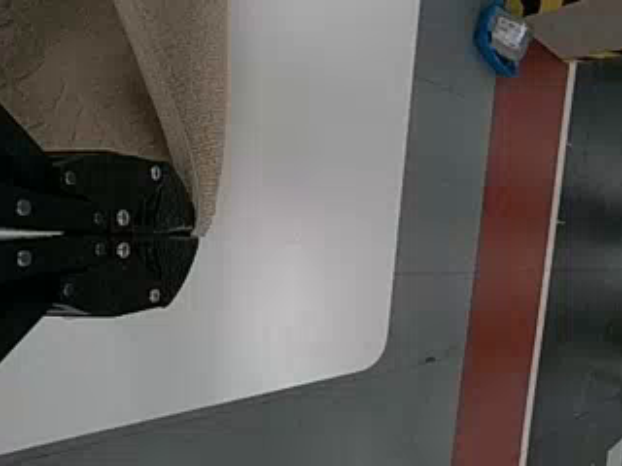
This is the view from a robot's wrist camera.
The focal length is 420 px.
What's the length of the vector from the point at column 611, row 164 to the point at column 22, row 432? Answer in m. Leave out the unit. 4.0
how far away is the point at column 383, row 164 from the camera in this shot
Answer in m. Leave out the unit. 0.5
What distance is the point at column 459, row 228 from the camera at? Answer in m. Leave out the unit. 2.0
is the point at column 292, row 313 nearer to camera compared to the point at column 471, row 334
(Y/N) Y
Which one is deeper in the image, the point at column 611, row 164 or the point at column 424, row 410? point at column 611, row 164
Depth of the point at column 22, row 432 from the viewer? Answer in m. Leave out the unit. 0.3
